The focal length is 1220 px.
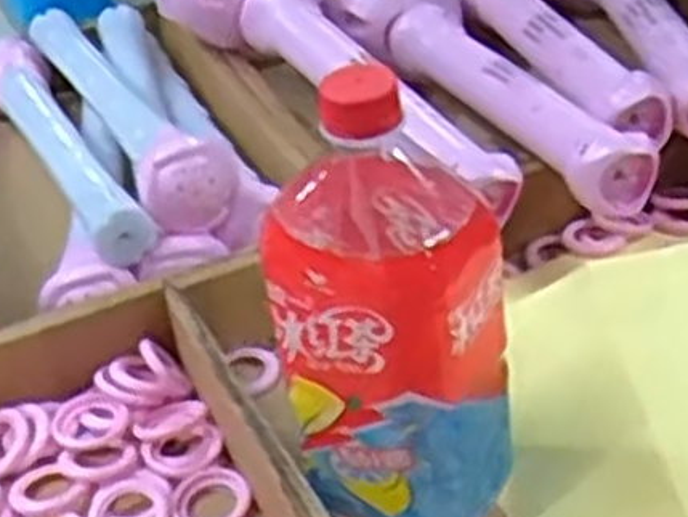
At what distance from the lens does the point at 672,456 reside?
1.761ft

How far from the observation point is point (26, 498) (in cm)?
59.0

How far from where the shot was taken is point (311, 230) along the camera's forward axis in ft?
1.767

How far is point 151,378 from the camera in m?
0.631

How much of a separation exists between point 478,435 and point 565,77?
0.993 ft

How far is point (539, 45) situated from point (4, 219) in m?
0.365

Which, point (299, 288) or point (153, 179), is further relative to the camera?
point (153, 179)

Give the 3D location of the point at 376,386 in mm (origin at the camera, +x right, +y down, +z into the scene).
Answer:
(13, 51, 488)

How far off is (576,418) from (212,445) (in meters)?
0.178

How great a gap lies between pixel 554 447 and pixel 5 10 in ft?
2.214

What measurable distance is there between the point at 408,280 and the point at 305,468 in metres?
0.129

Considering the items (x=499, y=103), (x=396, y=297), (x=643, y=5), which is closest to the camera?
(x=396, y=297)

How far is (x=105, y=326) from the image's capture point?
63.3 centimetres

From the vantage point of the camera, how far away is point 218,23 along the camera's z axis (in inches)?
32.06

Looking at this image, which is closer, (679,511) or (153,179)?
(679,511)

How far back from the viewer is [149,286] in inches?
25.35

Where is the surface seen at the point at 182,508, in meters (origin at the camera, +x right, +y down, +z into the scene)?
(-0.075, 0.117, 0.577)

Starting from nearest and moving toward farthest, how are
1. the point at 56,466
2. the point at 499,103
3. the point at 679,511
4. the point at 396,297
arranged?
the point at 396,297
the point at 679,511
the point at 56,466
the point at 499,103

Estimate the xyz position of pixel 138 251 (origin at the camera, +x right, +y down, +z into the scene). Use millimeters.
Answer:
(-110, -4, 664)

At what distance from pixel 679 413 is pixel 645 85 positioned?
224 millimetres

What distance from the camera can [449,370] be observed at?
1.583 ft

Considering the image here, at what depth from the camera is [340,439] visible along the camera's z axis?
52.2 centimetres

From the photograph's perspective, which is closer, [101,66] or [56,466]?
[56,466]
